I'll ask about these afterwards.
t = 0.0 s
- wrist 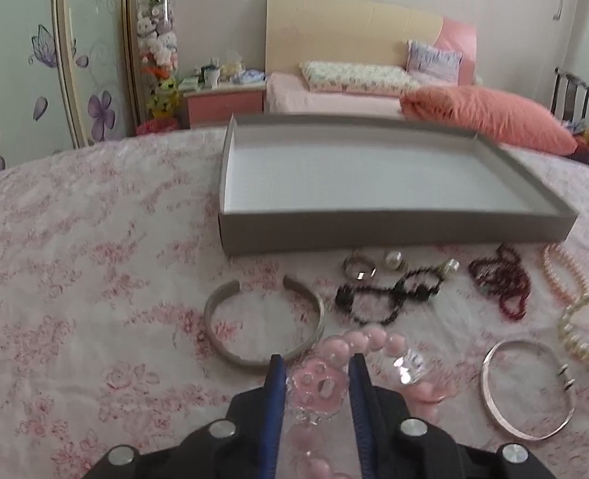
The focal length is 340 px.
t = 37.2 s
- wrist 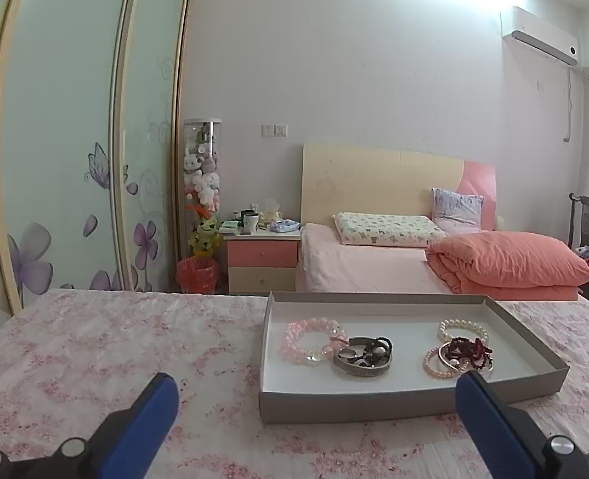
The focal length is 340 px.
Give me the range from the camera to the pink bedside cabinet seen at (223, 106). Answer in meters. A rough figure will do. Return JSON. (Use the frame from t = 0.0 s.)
{"answer_m": 1.8}
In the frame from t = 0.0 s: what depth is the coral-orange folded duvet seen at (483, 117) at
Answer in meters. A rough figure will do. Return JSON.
{"answer_m": 1.1}
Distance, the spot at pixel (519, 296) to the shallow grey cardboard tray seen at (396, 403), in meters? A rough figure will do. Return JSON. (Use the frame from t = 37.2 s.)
{"answer_m": 1.2}
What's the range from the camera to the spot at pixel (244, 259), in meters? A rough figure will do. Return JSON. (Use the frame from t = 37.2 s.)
{"answer_m": 2.1}
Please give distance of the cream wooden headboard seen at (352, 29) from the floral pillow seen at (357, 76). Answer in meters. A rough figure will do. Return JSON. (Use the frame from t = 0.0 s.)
{"answer_m": 0.5}
